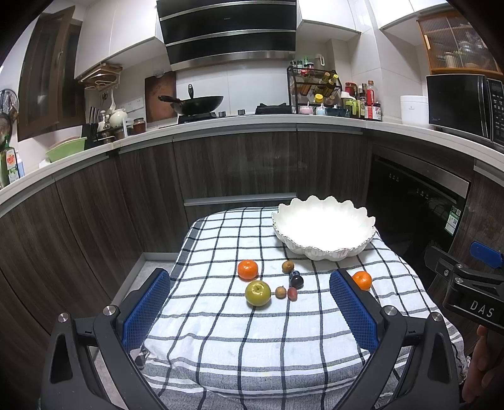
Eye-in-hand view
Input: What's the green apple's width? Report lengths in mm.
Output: 45 millimetres
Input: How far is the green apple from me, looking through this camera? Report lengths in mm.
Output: 316 millimetres
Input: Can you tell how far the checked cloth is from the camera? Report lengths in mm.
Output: 243 millimetres
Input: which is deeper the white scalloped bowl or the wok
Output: the wok
